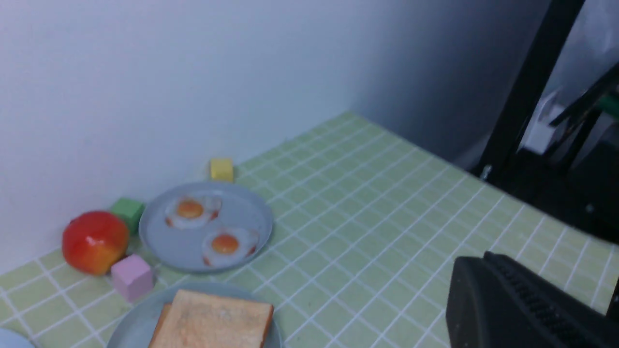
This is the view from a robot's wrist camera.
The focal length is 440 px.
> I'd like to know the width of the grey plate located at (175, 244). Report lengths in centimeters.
19.0 centimeters, roughly.
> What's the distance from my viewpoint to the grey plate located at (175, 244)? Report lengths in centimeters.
Close to 61.6 centimeters.
